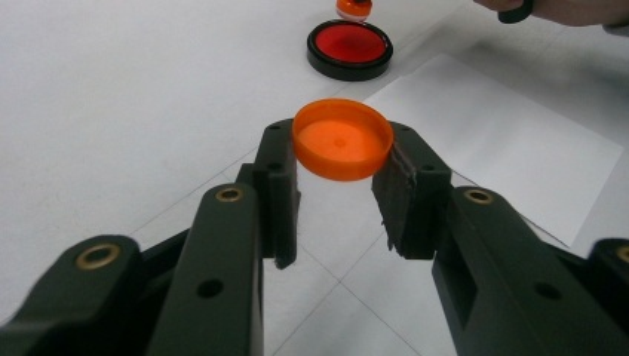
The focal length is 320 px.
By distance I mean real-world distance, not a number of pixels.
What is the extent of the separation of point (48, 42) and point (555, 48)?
437 millimetres

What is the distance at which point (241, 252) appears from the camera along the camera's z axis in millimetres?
61

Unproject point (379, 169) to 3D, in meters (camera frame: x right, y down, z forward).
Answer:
(0.021, -0.003, 0.103)

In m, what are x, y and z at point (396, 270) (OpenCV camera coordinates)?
(0.041, 0.046, 0.161)

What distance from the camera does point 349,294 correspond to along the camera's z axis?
0.15 m

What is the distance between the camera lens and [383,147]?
0.345 feet

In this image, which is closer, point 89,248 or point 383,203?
point 89,248

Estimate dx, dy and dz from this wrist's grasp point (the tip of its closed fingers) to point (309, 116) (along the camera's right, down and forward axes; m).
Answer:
(-0.007, -0.017, 0.004)

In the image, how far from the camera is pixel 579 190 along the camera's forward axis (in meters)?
0.20

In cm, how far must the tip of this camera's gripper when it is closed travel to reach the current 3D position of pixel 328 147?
0.6

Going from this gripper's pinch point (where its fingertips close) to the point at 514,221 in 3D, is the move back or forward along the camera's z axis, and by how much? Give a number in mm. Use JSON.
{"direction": "back", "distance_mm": 38}

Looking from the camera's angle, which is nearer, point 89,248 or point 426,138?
point 89,248

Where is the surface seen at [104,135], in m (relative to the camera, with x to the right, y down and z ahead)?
(-0.131, -0.027, 0.200)

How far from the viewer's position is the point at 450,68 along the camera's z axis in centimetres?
26.6

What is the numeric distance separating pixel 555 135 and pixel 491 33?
0.13 meters

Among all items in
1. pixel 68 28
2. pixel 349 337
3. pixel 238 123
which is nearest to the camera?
pixel 349 337

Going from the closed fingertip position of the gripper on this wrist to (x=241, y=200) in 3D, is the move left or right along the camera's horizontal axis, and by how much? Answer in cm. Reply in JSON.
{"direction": "left", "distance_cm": 2.2}

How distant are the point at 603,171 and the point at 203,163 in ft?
0.84

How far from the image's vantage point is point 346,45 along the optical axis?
0.839 feet

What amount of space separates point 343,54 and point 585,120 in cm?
18.8

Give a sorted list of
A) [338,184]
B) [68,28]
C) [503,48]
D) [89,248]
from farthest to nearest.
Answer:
[503,48]
[68,28]
[338,184]
[89,248]

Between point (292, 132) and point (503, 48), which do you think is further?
point (503, 48)

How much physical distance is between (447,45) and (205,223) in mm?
291

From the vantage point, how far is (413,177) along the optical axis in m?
0.09

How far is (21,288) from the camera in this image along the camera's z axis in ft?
0.47

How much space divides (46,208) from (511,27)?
400mm

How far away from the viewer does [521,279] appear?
5.5 cm
